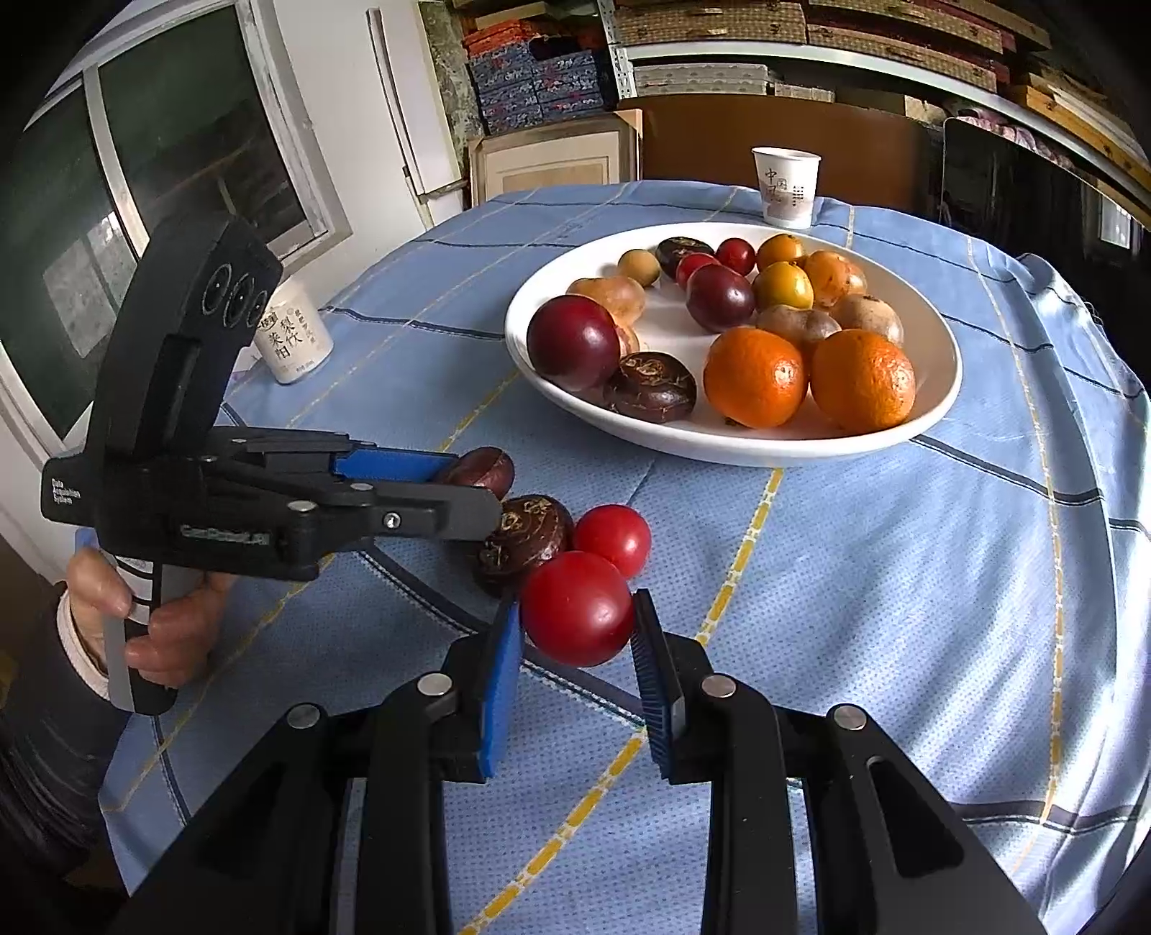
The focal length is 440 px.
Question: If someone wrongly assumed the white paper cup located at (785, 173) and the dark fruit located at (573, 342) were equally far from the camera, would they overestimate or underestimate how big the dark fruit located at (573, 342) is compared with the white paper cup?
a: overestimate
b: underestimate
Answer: a

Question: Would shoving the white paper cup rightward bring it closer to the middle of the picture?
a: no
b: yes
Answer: a

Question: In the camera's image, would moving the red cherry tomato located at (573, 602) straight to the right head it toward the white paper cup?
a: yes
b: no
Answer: a

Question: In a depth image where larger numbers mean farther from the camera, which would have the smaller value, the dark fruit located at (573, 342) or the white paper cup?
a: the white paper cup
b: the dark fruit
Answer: b

